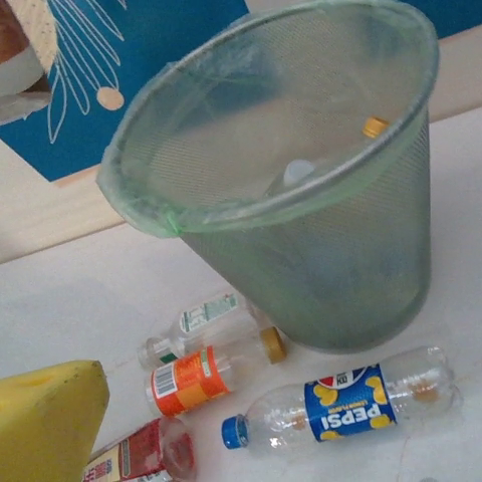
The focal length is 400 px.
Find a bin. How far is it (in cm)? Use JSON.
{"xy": [297, 201], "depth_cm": 22.2}
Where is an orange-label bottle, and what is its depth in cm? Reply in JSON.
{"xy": [192, 374], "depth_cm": 42.9}
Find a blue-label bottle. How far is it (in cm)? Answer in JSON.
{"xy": [347, 407], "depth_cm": 35.6}
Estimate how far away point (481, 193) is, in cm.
51.4
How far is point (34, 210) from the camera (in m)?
0.70
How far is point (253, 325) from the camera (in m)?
0.47
